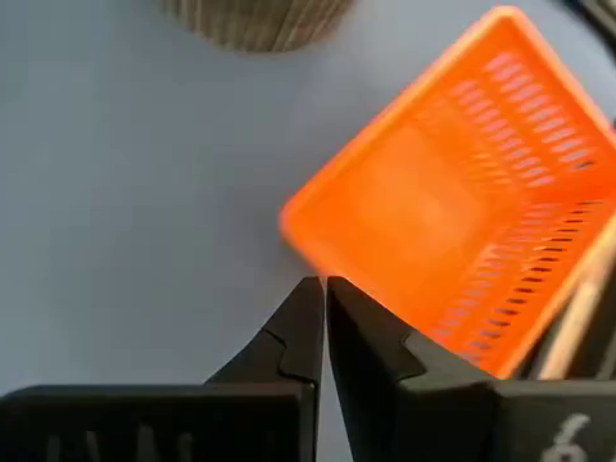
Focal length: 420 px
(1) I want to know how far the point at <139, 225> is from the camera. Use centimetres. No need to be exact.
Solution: 20 cm
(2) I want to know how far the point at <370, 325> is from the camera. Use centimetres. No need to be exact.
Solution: 8 cm
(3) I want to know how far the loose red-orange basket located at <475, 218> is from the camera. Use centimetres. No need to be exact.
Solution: 24 cm
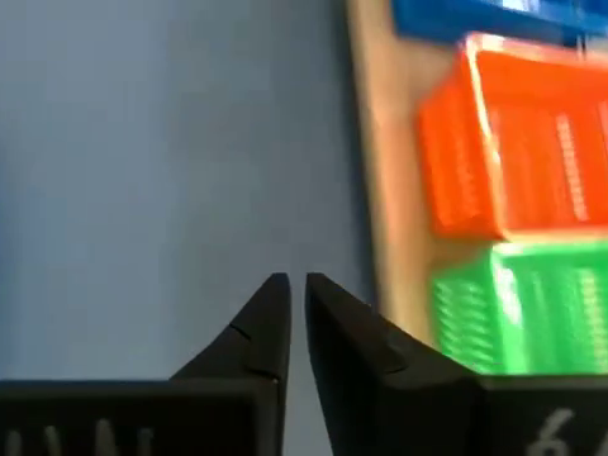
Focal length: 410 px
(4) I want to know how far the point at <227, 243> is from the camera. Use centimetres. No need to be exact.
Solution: 27 cm
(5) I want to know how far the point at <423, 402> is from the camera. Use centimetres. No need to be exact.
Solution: 5 cm
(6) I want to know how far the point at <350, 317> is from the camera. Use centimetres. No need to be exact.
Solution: 8 cm
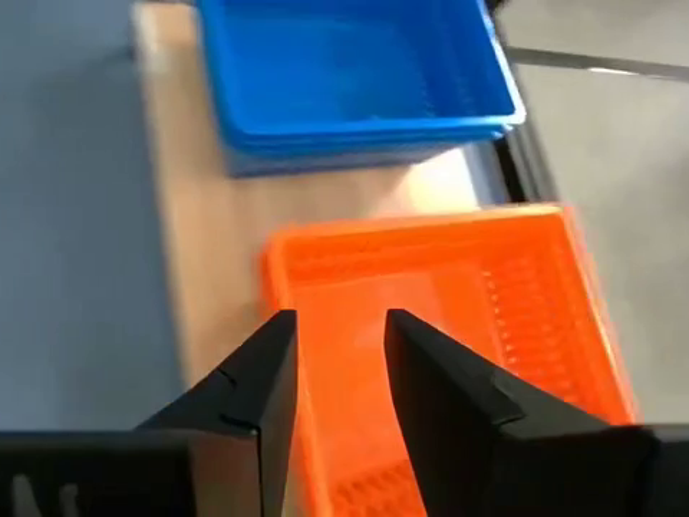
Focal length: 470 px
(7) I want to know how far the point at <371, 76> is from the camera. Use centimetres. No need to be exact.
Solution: 28 cm
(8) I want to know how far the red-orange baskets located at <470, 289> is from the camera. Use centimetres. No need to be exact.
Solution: 27 cm
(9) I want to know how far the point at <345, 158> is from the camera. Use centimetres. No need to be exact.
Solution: 23 cm
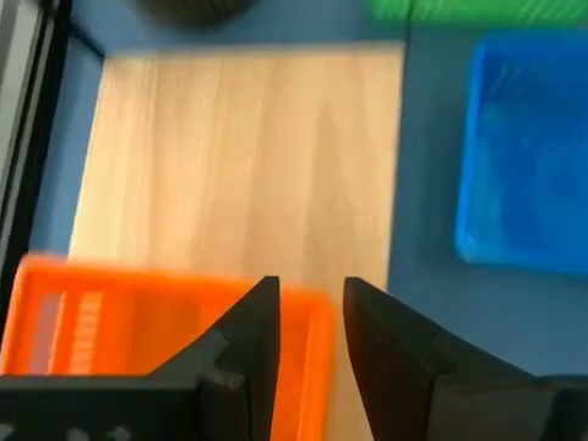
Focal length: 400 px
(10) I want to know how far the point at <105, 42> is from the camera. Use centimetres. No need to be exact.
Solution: 32 cm
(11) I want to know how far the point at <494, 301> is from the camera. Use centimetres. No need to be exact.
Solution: 24 cm
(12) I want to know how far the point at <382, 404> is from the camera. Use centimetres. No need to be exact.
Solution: 8 cm
